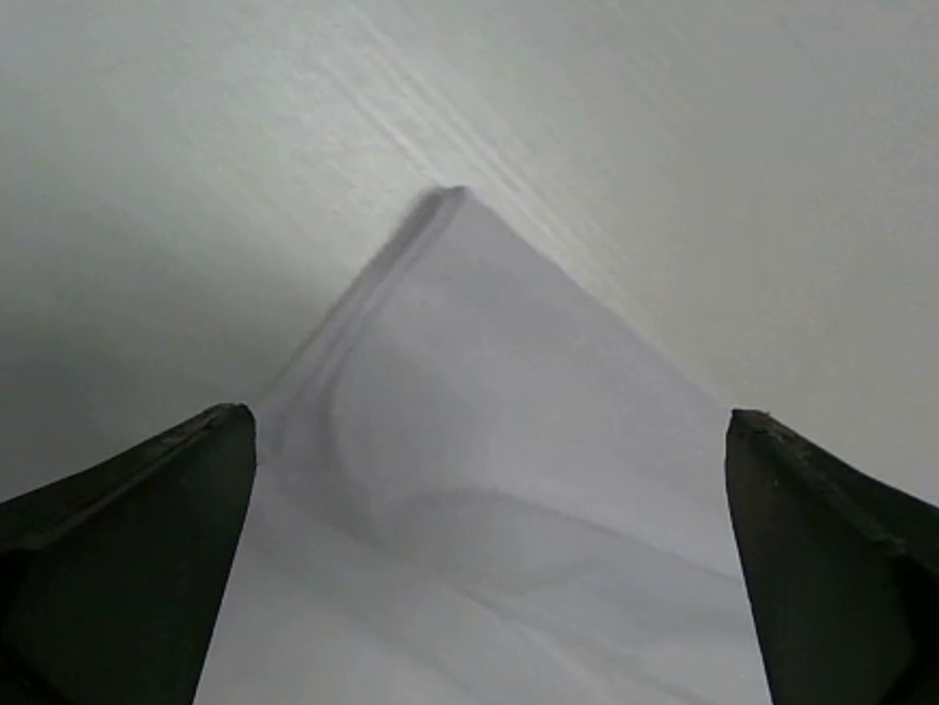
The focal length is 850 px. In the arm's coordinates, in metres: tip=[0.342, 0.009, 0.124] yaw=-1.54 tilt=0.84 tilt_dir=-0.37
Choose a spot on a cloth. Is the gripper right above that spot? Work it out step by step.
Cloth: at (485, 626)
Going straight down, the gripper lands at: (352, 343)
Gap right in the image ≈ 0.042 m
Gap up in the image ≈ -0.098 m
Image right, in the arm's axes = (cos(yaw), sin(yaw)) = (cos(-1.54), sin(-1.54)) = (0.031, -1.000)
Image up, in the arm's axes = (-sin(yaw), cos(yaw)) = (1.000, 0.031)
Move = gap right · image right + gap up · image up = 0.042 · (0.031, -1.000) + (-0.098) · (1.000, 0.031) = (-0.097, -0.045) m
Target = tip + move = (0.342, 0.009) + (-0.097, -0.045) = (0.245, -0.036) m
Distance to move = √((-0.097)² + (-0.045)²) = 0.107 m
Lined up (within 0.02 m)? 0.107 ≥ 0.02, so no
